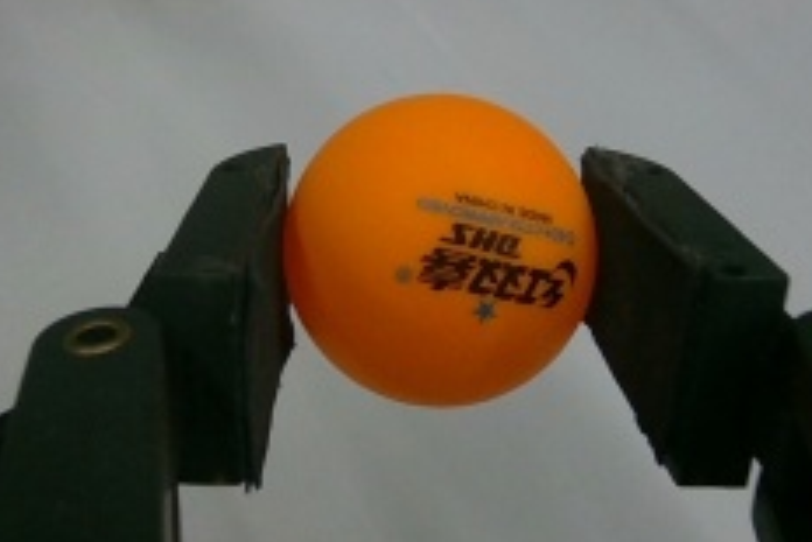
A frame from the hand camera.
Input: How far should the jaws open to grab the orange ball at pixel (439, 236)? In metres, please. Number only.
Output: 0.03
Input: Quick one: depth of the orange ball at pixel (439, 236)? In metres, please. Number only.
Output: 0.07
